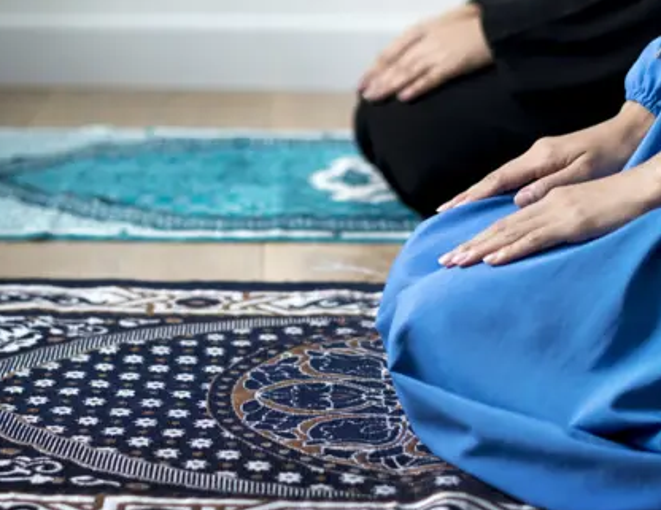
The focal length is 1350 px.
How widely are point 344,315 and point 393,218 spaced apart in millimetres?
457

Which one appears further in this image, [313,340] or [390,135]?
[390,135]

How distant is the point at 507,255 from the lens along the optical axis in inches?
49.6

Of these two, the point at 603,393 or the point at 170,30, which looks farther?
the point at 170,30

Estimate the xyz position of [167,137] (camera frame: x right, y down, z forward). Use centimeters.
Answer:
(-31, -22, 257)

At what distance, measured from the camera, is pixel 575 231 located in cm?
125

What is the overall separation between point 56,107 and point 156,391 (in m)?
1.46

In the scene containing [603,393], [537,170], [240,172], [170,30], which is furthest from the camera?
[170,30]

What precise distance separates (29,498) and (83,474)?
0.21 ft

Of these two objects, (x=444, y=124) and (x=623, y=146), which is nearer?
(x=623, y=146)

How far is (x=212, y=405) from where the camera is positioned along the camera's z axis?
4.71 ft

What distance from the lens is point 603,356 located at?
3.97 feet

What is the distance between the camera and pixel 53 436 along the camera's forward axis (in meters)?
1.36

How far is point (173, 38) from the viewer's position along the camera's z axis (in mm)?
2970

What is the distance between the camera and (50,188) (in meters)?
2.26

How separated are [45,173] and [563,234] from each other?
1.30m

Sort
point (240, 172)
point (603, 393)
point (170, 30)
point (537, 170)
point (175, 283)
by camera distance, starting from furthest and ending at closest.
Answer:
point (170, 30), point (240, 172), point (175, 283), point (537, 170), point (603, 393)

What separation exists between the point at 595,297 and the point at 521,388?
0.36 feet

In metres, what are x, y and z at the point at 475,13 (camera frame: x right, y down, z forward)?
(0.23, -0.37, 2.09)

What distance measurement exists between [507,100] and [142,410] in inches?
31.3

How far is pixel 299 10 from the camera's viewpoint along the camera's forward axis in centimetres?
299

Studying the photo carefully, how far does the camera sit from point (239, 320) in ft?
5.51

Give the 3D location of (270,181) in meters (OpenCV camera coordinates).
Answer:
(-0.10, -0.12, 2.31)
